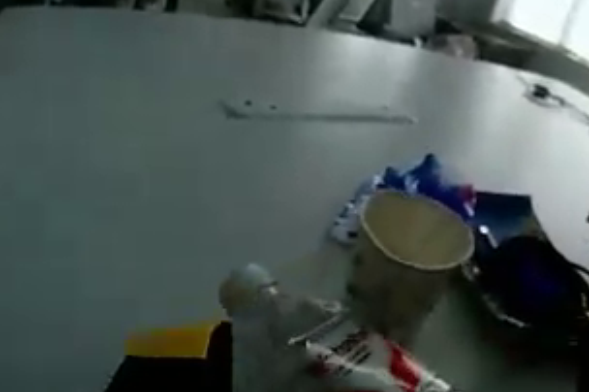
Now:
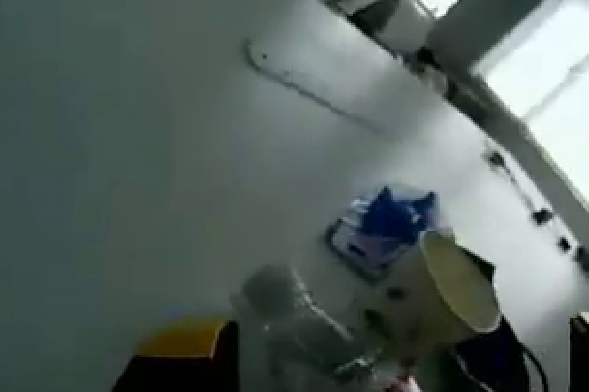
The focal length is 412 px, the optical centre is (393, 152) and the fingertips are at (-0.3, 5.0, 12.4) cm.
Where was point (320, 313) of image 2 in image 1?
[306, 298]
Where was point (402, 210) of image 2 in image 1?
[403, 182]
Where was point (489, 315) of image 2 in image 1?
[456, 250]
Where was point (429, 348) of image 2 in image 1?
[418, 300]
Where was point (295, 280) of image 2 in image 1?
[260, 276]
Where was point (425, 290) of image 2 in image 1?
[371, 249]
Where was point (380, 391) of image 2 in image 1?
[329, 351]
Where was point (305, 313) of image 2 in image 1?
[269, 302]
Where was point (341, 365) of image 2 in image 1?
[292, 340]
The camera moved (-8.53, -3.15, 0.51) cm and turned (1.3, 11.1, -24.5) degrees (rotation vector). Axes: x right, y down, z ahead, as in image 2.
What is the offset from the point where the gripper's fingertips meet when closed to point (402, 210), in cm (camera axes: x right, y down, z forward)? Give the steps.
In image 1: (403, 182)
Lens distortion: small
Without the rotation = (403, 182) rotated by (-1.3, -11.1, 24.5) degrees = (309, 176)
Shift in x = 309 − 402 = -93 px
Pixels from centre = 309 − 393 = -84 px
Depth = (focal length × move right − pixels from centre × move ahead) ÷ shift = (412 × (-8.53) − (-84) × 0.51) ÷ (-93) = (-3514.36 − (-42.84)) ÷ (-93) = -3471.52 ÷ (-93) = 37.3 cm
Right of the camera = (x − centre x) × depth ÷ focal length = (402 − 393) × 37.3 ÷ 412 = 0.8 cm
Down from the camera = (y − centre y) × depth ÷ focal length = (210 − 152) × 37.3 ÷ 412 = 5.3 cm
From the fingertips = (right, down, depth) − fingertips = (0.8, 5.3, 37.3) − (-0.3, 5.0, 12.4) = (1.1, 0.3, 24.9) cm
Would closing now pinch that exact spot? no
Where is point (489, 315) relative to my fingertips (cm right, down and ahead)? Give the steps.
In image 1: (456, 250)
Lens distortion: significant, but it mostly cancels in the depth
Without the rotation = (456, 250) rotated by (-1.3, -11.1, 24.5) degrees = (330, 260)
Shift in x = 330 − 489 = -159 px
Pixels from centre = 330 − 393 = -63 px
Depth = (focal length × move right − pixels from centre × move ahead) ÷ shift = (412 × (-8.53) − (-63) × 0.51) ÷ (-159) = (-3514.36 − (-32.13)) ÷ (-159) = -3482.23 ÷ (-159) = 21.9 cm
Right of the camera ≈ 5.5 cm
Down from the camera ≈ 9.3 cm
From the fingertips = (right, down, depth) − fingertips = (5.5, 9.3, 21.9) − (-0.3, 5.0, 12.4) = (5.8, 4.3, 9.5) cm
Would closing now pinch that exact spot? no
